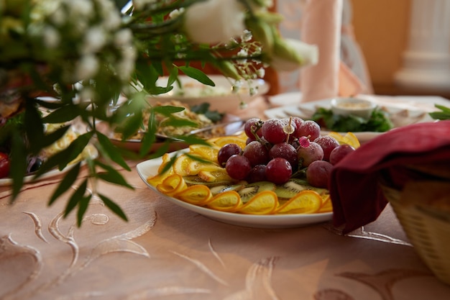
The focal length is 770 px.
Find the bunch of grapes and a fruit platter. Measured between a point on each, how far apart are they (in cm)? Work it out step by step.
Bunch of grapes: pixel (283, 152), depth ≈ 97.6 cm
Fruit platter: pixel (255, 173), depth ≈ 97.4 cm
Gap in the image plane ≈ 4.4 cm
Depth gap = 97.6 - 97.4 = 0.2 cm
Total distance = √(gap in the image plane² + depth gap²) = √(4.4² + 0.2²) = 4.4 cm
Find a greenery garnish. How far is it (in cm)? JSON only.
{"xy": [352, 121], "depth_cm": 133.3}
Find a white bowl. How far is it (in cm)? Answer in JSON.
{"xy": [212, 93], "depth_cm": 157.4}
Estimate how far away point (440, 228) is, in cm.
76.7
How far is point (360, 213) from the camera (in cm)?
89.3
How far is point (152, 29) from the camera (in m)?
0.786
